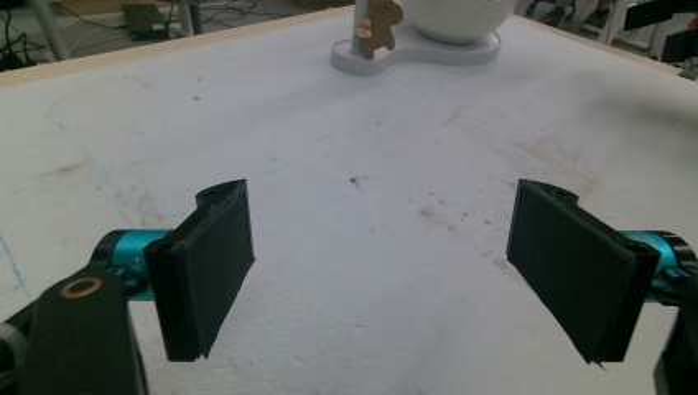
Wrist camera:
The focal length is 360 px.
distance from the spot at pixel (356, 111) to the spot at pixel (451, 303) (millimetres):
185
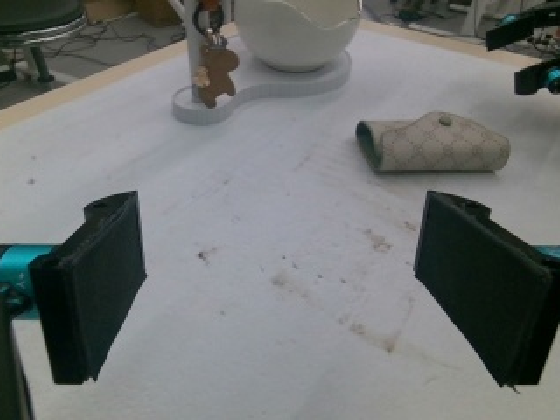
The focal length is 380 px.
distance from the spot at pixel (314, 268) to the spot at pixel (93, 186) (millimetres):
175
